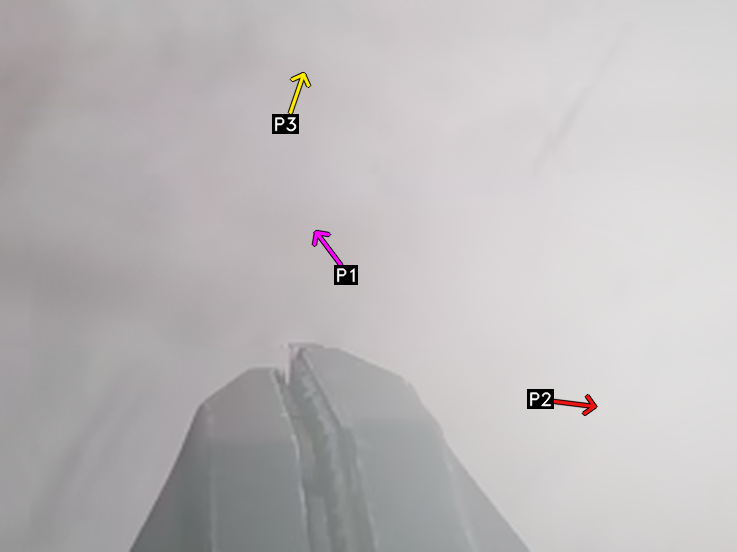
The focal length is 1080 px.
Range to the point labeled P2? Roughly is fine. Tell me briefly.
I'd say 124mm.
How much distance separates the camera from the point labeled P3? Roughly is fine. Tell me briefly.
Approximately 146mm.
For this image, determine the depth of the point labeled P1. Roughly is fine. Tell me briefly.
Close to 135mm.
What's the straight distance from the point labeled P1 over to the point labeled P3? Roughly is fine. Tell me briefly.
I get 24mm.
